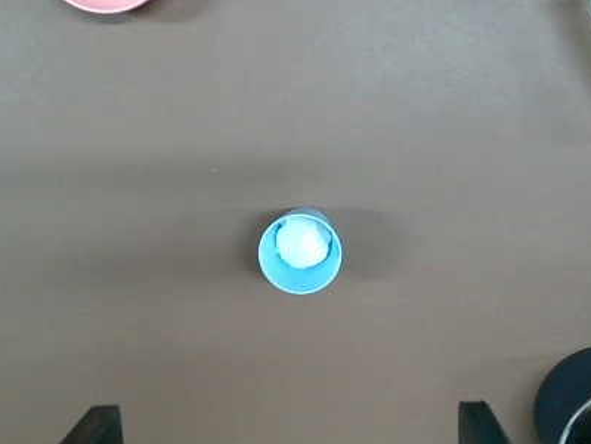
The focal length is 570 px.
* **estimated depth of the point at (x=65, y=236):** 0.627 m
* **the point at (x=223, y=107) depth value:** 0.581 m
* **d(the point at (x=65, y=236), the point at (x=223, y=107)):** 0.222 m
* **the point at (x=18, y=244) camera depth:** 0.634 m
* **more distant of the point at (x=365, y=85) / the point at (x=83, y=327):** The point at (x=83, y=327)
